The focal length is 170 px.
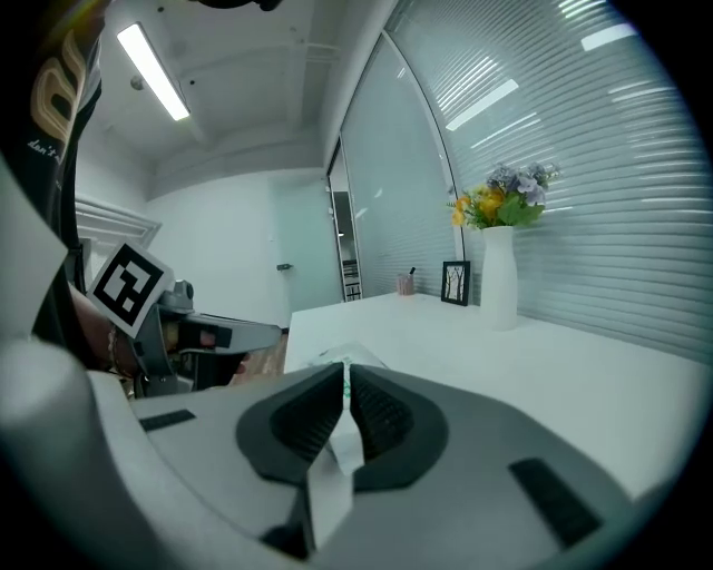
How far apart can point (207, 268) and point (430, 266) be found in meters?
2.778

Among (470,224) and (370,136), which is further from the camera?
(370,136)

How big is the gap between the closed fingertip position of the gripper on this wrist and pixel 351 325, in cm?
41.4

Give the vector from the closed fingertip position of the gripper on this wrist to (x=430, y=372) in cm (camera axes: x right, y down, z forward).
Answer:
(14.2, 9.6, 14.1)

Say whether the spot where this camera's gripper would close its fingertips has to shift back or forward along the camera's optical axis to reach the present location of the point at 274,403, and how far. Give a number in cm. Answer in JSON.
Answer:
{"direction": "back", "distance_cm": 4.8}

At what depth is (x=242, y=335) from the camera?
14.9 cm

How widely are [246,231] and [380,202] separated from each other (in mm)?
2024

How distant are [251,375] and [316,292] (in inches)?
55.16

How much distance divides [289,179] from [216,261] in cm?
162.1

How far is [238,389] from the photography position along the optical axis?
6.4 cm

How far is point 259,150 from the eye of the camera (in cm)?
205.9

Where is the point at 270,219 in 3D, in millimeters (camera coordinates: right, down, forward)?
(-1159, -934, 2213)

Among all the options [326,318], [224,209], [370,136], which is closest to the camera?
[326,318]

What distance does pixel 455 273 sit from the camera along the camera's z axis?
55.8cm

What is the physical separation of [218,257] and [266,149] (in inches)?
73.14

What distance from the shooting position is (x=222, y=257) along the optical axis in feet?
6.800

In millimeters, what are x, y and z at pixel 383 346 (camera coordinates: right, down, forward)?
(75, 141, 360)

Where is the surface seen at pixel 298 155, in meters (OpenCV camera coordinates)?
(-0.831, -2.059, 2.227)

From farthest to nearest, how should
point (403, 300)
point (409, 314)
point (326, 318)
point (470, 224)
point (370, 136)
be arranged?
point (370, 136), point (403, 300), point (326, 318), point (409, 314), point (470, 224)

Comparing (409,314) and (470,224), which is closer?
(470,224)

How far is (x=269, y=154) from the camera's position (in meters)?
2.110

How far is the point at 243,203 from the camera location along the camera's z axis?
2.092 m

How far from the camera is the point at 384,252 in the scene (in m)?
1.129

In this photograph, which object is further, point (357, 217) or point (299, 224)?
point (299, 224)

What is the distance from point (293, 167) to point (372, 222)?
1.980 metres

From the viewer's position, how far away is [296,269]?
2362mm

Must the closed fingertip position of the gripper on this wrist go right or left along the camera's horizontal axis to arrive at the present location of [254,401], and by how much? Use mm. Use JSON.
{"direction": "left", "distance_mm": 34}
